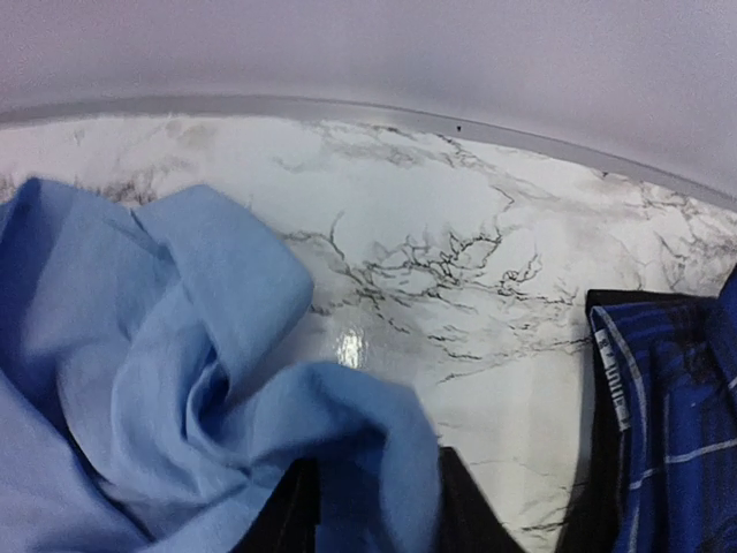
To bring the dark navy plaid shirt @ (669, 351) to the horizontal middle of the image, push it to the left.
compared to the dark navy plaid shirt @ (669, 351), the cloth @ (150, 442) is more to the left in this shot.
The dark navy plaid shirt @ (669, 351) is the target; the vertical direction the cloth @ (150, 442) needs to travel in the image is up.
